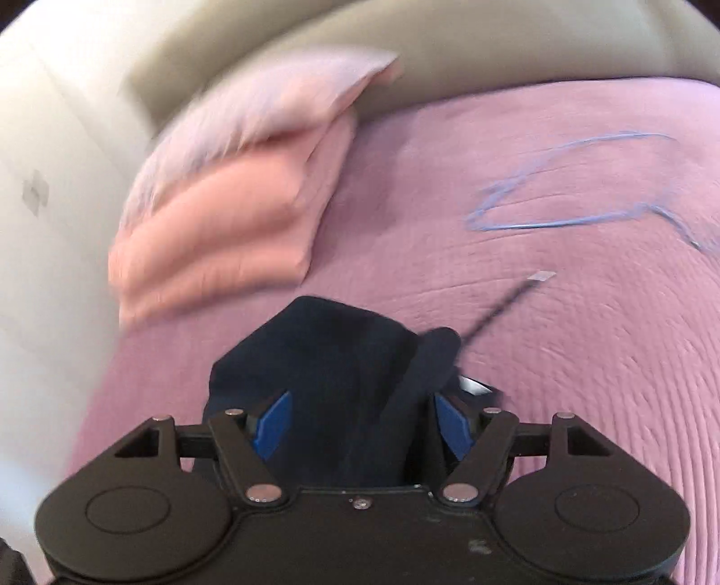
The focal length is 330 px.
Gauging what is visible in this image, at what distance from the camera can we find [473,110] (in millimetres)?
588

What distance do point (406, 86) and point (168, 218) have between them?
0.622 m

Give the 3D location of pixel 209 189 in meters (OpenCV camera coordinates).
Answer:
(-0.233, -0.190, 0.429)

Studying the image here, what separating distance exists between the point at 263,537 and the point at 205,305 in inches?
22.04

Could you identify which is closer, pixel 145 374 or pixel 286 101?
pixel 286 101

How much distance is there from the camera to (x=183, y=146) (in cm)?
47.9

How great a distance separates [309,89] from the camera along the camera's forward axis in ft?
1.113

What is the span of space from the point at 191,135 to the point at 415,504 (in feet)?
2.074

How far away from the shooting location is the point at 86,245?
3.388 ft

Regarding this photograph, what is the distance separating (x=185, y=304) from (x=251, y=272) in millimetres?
194

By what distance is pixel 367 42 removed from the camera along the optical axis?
0.599m

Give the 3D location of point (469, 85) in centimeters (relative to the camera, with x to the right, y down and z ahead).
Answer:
(24.6, -56.1, 63.5)

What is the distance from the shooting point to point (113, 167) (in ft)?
3.675

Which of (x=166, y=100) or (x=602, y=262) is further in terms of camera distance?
(x=166, y=100)

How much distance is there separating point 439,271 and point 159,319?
0.569 m

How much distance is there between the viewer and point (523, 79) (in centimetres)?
58.3

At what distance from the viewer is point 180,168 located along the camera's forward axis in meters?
0.489

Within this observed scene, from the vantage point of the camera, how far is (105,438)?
42.6cm

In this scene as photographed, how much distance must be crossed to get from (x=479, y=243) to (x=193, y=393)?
409 mm

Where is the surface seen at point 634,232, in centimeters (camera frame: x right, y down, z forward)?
(28.9, -9.3, 26.5)

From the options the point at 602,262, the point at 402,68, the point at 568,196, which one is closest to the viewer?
the point at 602,262

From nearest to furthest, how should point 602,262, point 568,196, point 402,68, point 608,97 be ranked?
point 602,262 < point 568,196 < point 608,97 < point 402,68

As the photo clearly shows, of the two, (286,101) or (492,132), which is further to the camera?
(492,132)
